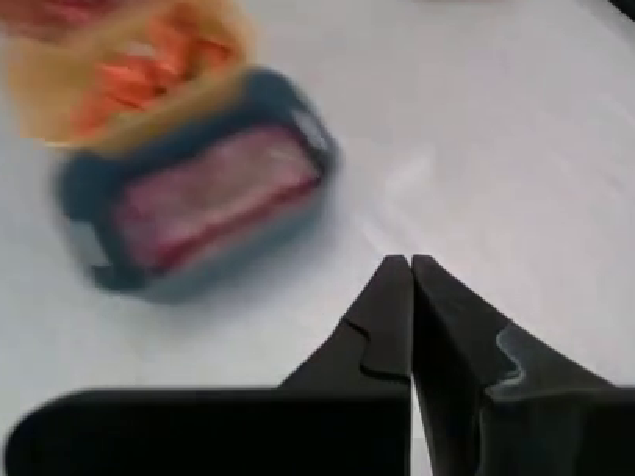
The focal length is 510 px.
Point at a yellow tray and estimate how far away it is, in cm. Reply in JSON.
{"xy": [49, 69], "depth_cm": 35.8}
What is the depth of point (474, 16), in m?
0.44
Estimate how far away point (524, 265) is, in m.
0.34
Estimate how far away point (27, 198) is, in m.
0.35
